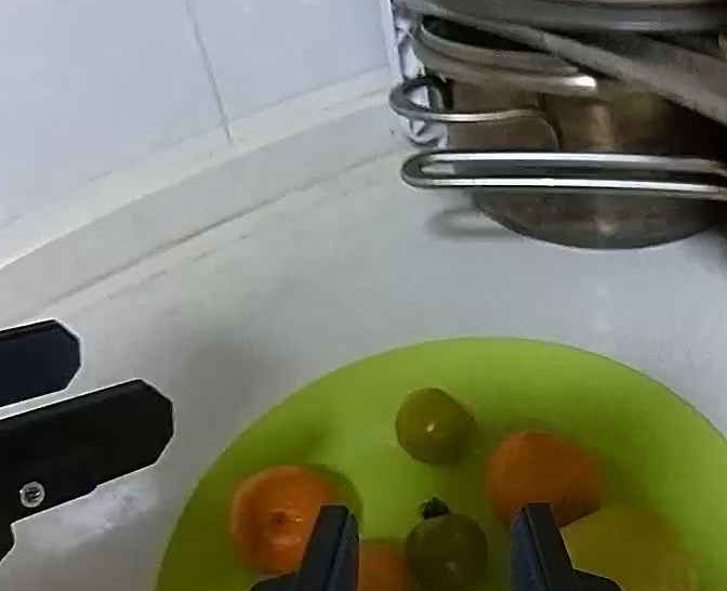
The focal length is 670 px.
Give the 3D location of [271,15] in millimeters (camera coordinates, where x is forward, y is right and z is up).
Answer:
(412, -64, 184)

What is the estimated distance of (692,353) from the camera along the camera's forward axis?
0.920 ft

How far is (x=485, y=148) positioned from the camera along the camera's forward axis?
31.2 centimetres

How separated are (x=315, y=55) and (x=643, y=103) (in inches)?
9.25

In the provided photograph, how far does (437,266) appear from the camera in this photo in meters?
0.369

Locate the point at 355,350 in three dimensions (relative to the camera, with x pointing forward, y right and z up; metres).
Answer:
(0.330, -0.004, -0.027)

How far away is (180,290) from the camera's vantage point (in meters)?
0.403

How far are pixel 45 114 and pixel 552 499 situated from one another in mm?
367

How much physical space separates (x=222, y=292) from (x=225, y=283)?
0.010m

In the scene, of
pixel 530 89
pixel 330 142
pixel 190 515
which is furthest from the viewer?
pixel 330 142

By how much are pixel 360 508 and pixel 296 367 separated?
96 millimetres

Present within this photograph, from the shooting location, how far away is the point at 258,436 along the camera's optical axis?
271 mm

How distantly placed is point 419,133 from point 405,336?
19.3 centimetres

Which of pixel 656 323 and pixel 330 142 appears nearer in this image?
pixel 656 323

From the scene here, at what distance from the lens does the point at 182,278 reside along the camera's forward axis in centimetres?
41.4

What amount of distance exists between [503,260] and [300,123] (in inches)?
7.11

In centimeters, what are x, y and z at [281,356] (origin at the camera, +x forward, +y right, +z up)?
(33.7, -4.2, -3.1)

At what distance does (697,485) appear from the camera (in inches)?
8.26

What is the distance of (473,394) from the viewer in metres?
0.274

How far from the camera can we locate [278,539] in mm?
211

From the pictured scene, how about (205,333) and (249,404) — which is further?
(205,333)

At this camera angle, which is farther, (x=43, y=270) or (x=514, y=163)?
(x=43, y=270)

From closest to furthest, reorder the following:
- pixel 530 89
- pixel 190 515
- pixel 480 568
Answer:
pixel 480 568 < pixel 190 515 < pixel 530 89
